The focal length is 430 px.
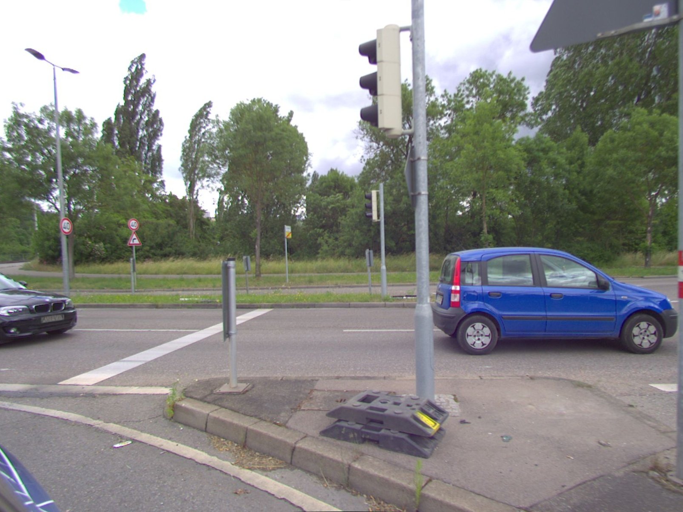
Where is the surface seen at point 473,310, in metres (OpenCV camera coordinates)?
(1.86, 0.75, 5.98)

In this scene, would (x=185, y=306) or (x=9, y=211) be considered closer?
(x=185, y=306)

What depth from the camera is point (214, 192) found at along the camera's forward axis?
75.2 ft

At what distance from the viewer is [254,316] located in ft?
36.5

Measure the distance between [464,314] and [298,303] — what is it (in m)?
7.21

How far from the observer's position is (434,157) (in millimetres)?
3518

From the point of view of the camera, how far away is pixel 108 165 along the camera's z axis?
2576 centimetres

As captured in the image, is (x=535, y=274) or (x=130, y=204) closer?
(x=535, y=274)

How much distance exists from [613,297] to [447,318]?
2313 mm

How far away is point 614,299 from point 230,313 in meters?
9.10

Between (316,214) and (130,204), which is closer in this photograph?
(130,204)

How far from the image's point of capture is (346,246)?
34.2 meters

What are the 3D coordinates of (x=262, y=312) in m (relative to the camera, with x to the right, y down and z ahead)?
(-2.22, 1.54, 12.06)

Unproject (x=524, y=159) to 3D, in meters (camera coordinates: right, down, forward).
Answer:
(9.28, -4.73, 21.37)

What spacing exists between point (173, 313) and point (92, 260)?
30.5 meters

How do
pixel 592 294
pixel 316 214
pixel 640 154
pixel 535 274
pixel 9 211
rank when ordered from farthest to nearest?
pixel 316 214 > pixel 9 211 > pixel 640 154 > pixel 535 274 > pixel 592 294

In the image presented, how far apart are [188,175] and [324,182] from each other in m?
14.9

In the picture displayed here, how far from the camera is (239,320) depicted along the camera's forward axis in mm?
10431

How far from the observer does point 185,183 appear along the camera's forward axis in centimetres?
4531

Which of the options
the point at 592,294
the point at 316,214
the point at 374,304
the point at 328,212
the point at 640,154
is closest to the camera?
the point at 592,294

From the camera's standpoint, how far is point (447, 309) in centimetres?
601

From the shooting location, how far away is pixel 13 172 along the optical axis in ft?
71.4

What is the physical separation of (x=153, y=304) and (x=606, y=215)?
1321 inches
